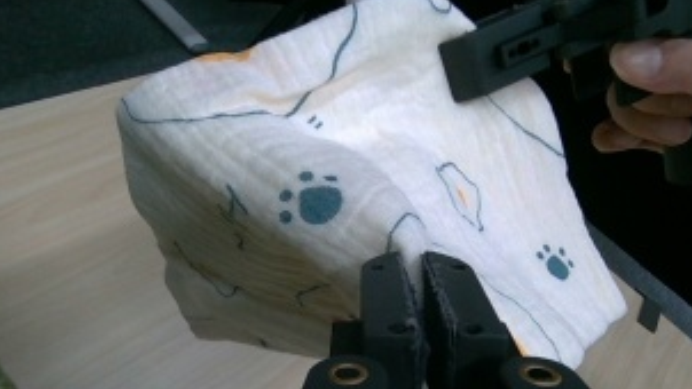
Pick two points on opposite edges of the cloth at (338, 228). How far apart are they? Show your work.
Actual size: about 16.4 cm
Edges: (169, 289), (560, 149)
Size in the image = sqrt((560 - 169)^2 + (289 - 149)^2) = 415 px
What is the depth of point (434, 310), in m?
0.090
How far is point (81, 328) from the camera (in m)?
0.321
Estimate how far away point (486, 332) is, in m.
0.077
